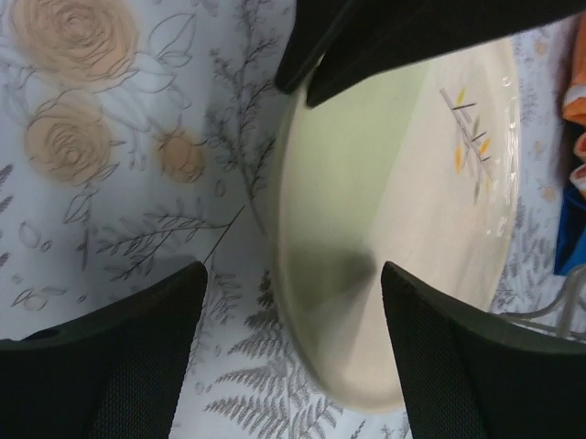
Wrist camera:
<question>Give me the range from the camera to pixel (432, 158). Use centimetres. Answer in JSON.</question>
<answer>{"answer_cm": 20.0}</answer>
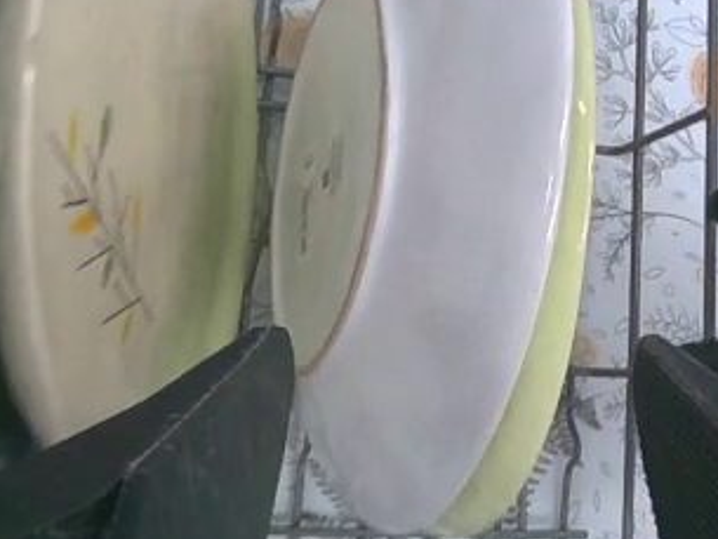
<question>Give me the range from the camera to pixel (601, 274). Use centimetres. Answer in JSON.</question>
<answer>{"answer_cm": 43.2}</answer>
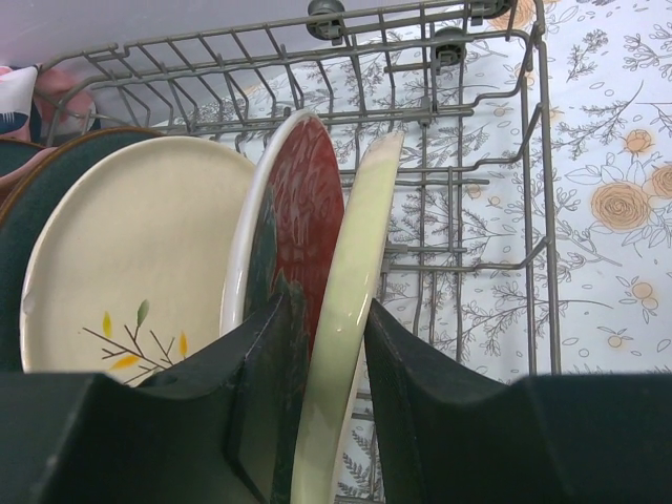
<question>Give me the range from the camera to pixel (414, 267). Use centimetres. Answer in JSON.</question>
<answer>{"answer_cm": 33.1}</answer>
